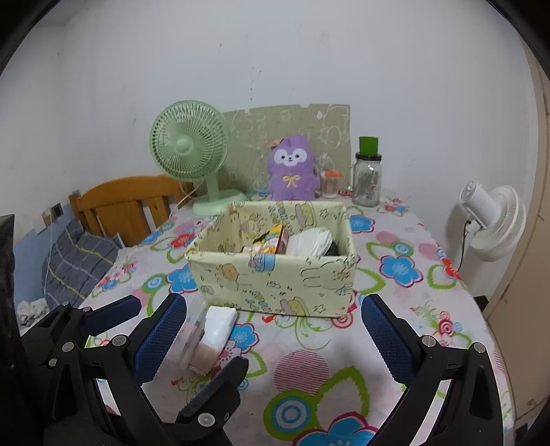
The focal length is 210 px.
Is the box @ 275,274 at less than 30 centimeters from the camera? yes
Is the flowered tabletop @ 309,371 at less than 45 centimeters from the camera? yes
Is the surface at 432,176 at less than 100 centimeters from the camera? yes
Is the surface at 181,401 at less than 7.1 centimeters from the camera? no
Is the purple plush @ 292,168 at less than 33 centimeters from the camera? no
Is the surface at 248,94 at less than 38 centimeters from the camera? no
